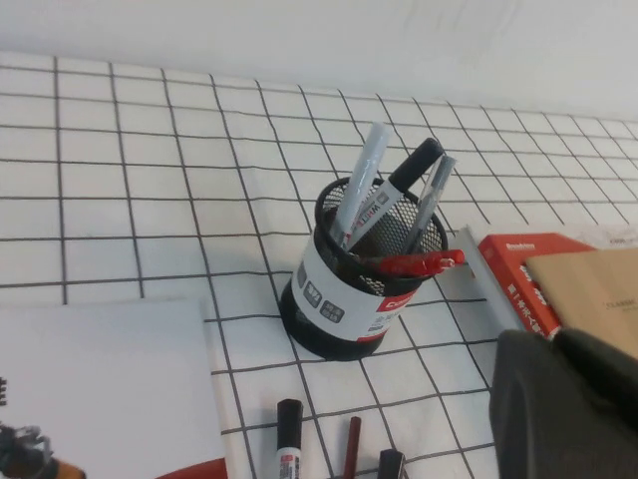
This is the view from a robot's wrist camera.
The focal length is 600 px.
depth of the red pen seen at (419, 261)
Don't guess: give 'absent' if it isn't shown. Approx. 36.5 cm.
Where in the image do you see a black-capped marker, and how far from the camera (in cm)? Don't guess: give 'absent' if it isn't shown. (414, 165), 39.4 cm
